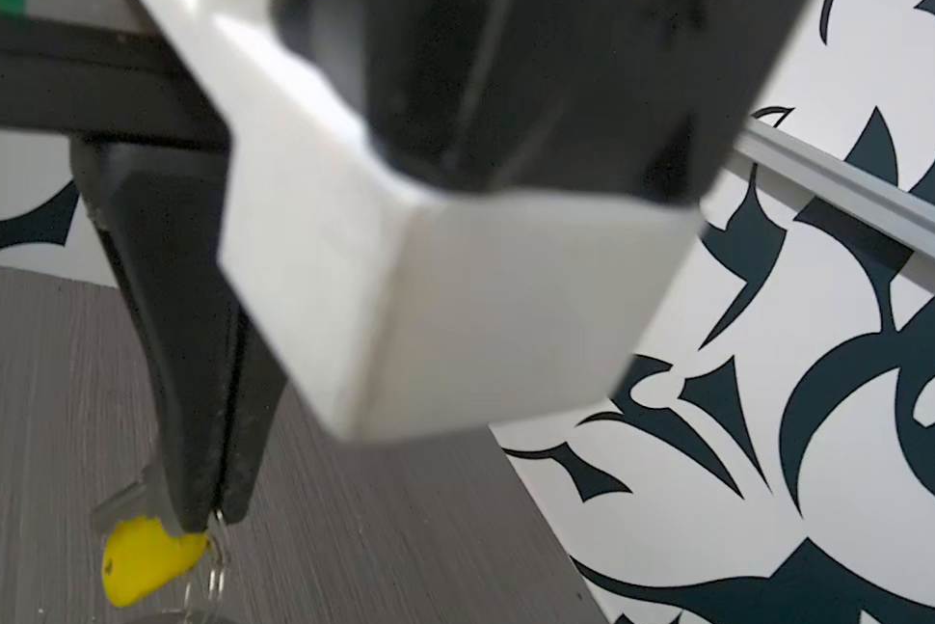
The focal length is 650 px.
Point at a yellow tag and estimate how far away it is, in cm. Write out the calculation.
Pixel: (146, 557)
Edge pixels: (127, 520), (166, 582)
Apparent span = √((166 − 127)² + (582 − 520)²) = 73 px
True span ≈ 1.8 cm
Depth = focal length × true span ÷ apparent span = 650 × 1.8 ÷ 73 = 16.0 cm
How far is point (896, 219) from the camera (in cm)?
48.1
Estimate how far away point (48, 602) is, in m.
0.373
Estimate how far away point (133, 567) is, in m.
0.158
